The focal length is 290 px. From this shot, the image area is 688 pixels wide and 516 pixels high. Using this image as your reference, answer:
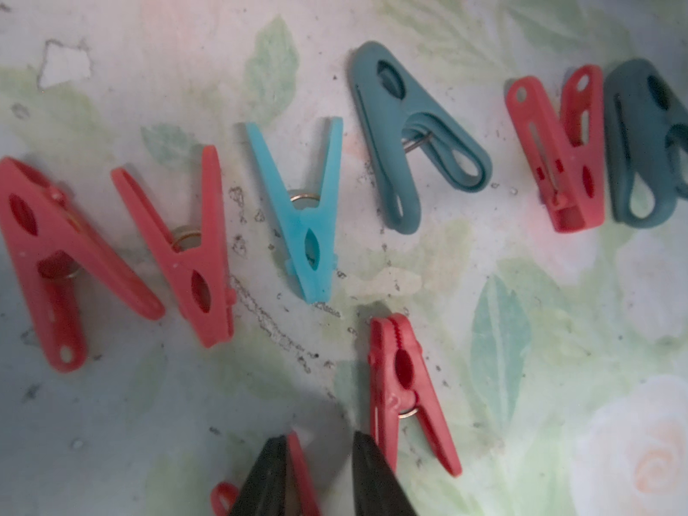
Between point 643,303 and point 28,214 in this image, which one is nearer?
point 28,214

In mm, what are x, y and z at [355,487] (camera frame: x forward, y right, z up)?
(87, 3, -67)

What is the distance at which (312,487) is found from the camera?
3.67 inches

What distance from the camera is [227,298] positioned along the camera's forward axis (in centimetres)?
8.1

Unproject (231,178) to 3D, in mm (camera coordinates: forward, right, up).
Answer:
(94, -38, 24)

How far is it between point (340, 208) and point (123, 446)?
9.9cm

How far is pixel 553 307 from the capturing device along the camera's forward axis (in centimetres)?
12.0

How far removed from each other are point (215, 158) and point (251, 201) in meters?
0.016

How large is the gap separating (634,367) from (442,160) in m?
0.115

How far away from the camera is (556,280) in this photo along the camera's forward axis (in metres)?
0.121

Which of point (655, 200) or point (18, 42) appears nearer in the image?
point (18, 42)

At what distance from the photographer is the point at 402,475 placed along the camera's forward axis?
0.333 ft

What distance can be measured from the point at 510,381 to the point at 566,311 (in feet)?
0.116

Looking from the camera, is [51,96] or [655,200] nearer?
[51,96]

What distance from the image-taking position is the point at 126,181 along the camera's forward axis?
3.24 inches

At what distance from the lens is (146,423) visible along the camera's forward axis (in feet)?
0.271

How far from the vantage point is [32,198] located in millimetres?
71

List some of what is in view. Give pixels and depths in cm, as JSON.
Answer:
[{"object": "red clothespin", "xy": [305, 483], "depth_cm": 9.1}]
